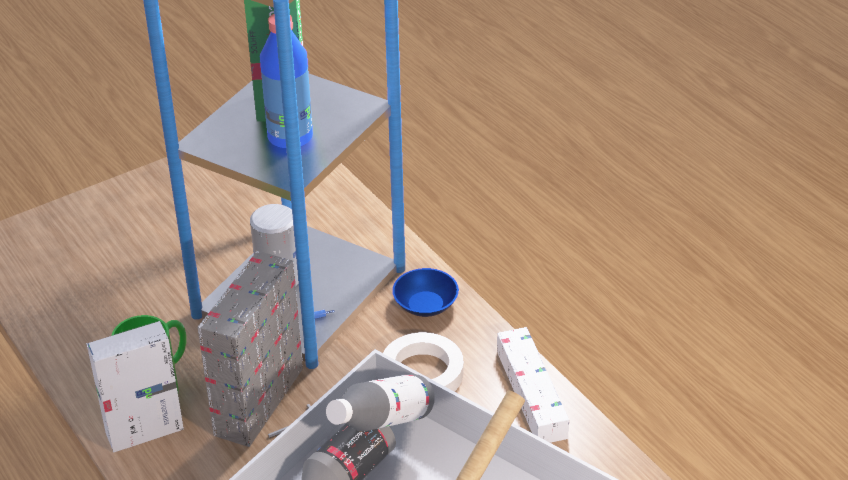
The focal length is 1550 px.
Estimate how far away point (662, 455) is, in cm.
301.2
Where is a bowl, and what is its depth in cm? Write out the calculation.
Position in the image: (425, 291)
Endpoints: (407, 272), (445, 310)
Apparent size = sqrt((445 - 407)**2 + (310 - 272)**2) = 54 px
Physical size ~ 8.2 cm
Distance = focal length * physical size / apparent size = 1550 * 8.2 / 54 = 235.4 cm
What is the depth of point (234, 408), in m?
2.037
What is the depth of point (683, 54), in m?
4.076
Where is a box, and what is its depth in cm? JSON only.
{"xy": [532, 385], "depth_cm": 210.5}
